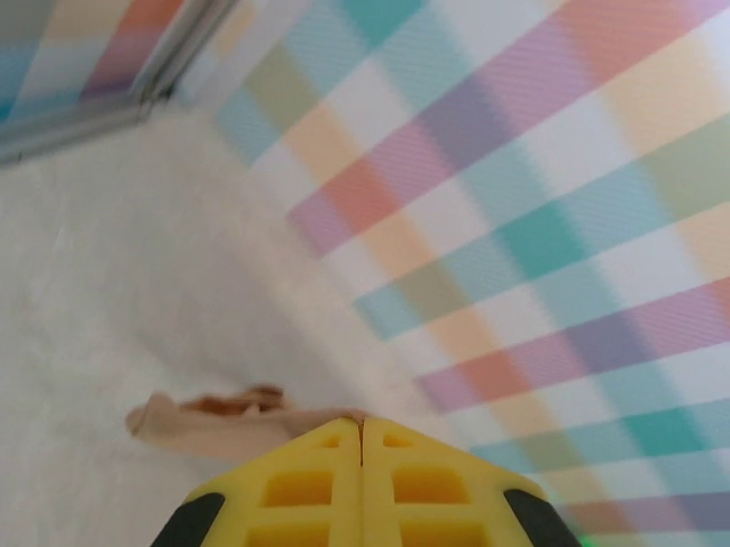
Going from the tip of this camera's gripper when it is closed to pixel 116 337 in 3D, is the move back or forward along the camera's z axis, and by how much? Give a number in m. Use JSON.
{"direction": "forward", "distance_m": 0.346}

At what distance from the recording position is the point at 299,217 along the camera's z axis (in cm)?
68.0

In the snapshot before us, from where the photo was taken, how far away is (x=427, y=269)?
644mm

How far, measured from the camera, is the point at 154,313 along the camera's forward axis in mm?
476

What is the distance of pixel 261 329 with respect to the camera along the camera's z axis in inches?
22.39

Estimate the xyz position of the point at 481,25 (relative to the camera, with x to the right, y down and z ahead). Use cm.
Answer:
(12.9, -26.1, 46.4)

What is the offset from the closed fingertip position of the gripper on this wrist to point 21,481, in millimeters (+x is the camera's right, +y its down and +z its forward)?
(-264, 126, 253)

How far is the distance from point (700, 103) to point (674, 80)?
0.034 meters

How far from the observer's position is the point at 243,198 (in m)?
0.634

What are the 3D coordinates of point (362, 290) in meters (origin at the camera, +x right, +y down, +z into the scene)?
(0.006, 0.024, 0.709)

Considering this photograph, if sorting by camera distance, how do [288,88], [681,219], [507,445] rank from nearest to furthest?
[681,219], [288,88], [507,445]

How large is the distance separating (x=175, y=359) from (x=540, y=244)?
0.452 m

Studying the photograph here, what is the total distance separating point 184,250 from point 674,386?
0.661 meters

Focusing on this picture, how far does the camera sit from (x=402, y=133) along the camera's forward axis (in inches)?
21.89

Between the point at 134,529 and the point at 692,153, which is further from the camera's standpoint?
the point at 692,153

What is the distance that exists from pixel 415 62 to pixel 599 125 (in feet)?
0.693

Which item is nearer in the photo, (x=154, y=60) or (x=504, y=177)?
(x=504, y=177)

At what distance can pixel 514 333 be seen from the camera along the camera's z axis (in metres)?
0.645

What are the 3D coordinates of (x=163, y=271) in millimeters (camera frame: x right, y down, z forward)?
(-219, -4, 503)

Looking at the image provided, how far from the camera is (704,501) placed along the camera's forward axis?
677 mm

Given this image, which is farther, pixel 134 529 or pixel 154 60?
pixel 154 60

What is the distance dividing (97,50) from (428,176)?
40.5cm

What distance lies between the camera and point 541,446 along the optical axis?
739mm

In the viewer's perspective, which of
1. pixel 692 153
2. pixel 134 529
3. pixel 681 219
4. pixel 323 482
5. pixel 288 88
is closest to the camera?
pixel 323 482

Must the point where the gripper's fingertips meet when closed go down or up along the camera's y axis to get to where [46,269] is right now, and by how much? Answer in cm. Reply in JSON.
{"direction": "up", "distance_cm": 4.0}

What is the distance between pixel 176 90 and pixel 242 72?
113 mm

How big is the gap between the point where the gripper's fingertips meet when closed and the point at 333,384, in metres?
0.542
